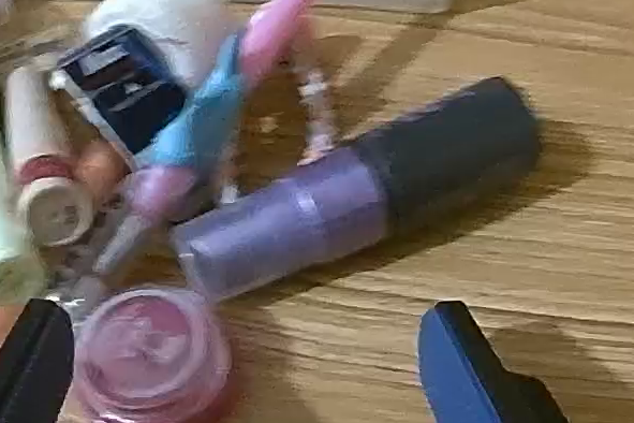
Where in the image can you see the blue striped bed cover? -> I don't see any blue striped bed cover in this image.
Where in the image can you see a dark cap? -> (463, 154)
What's the range from the camera to the round pink compact (inches)? -> 4.9 inches
